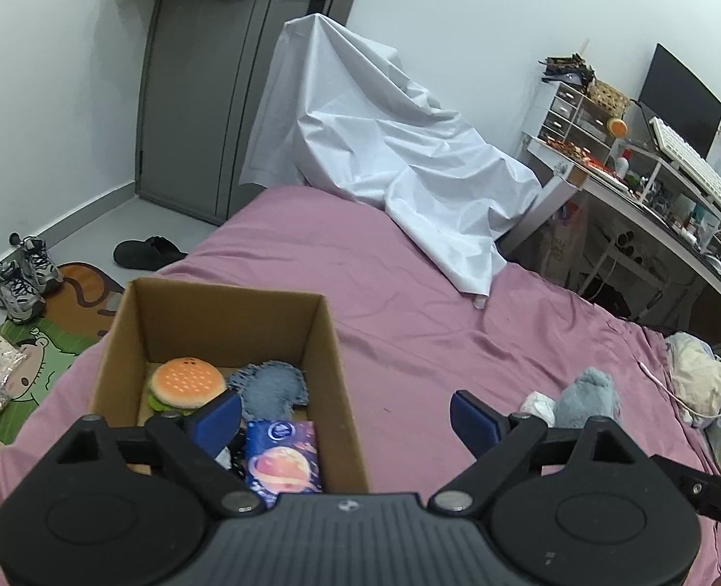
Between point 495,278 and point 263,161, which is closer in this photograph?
point 495,278

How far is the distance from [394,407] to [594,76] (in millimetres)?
993

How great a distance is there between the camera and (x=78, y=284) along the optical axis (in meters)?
0.863

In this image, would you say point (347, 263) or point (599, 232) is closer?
point (347, 263)

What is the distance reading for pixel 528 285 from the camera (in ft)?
1.879

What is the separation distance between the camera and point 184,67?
3.351 feet

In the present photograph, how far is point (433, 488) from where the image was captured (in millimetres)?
263

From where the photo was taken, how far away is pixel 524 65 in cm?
80.9

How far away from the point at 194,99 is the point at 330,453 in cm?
131.9

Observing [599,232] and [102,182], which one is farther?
[102,182]

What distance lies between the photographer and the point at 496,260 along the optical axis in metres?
0.587

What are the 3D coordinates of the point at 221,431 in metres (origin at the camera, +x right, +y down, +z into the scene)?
(-0.047, 0.046, 0.109)

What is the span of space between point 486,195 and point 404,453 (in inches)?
23.65

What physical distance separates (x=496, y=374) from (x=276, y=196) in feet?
1.443

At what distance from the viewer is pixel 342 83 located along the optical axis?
67.5 cm

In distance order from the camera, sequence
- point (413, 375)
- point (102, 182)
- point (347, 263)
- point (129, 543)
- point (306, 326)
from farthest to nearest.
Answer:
point (102, 182) > point (347, 263) > point (413, 375) > point (306, 326) > point (129, 543)

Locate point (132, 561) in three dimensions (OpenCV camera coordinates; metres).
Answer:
(-0.035, 0.041, 0.035)

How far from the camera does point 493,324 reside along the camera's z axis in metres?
0.461

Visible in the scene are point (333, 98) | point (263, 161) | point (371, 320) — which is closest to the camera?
point (371, 320)

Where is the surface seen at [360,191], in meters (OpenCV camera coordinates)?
(0.000, -0.183, 0.642)

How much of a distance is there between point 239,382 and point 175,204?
4.275 feet

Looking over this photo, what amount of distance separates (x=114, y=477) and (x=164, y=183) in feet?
5.028

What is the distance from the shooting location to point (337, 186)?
63.1 cm
